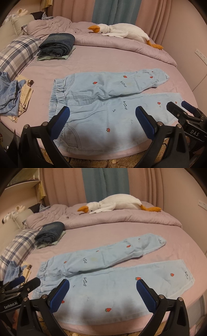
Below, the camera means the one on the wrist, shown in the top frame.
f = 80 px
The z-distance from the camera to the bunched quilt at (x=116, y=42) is 59 centimeters.
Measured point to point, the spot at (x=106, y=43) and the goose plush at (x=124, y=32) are 30 centimeters apart.
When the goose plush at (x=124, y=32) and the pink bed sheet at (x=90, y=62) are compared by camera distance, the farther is the goose plush.
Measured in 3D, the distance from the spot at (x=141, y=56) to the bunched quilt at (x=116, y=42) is 25 centimeters.
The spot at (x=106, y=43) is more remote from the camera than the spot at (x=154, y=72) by 14 centimeters.
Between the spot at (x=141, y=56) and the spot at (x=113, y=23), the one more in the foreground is the spot at (x=141, y=56).
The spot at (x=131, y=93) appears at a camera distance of 29 centimeters.
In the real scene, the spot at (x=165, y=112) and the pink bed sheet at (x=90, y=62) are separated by 47 centimeters, point to point.
